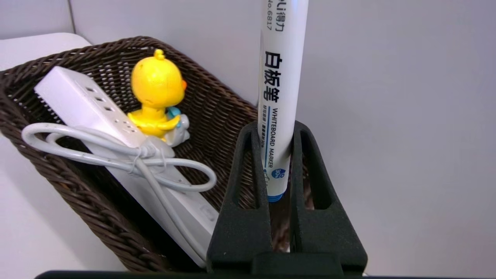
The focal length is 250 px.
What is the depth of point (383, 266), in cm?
30.2
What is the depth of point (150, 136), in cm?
24.6
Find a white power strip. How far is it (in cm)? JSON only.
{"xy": [69, 91], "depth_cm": 23.3}
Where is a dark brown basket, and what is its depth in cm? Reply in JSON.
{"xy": [219, 112], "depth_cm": 32.0}
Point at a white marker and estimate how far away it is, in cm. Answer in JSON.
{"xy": [283, 12], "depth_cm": 8.9}
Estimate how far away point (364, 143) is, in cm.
25.0
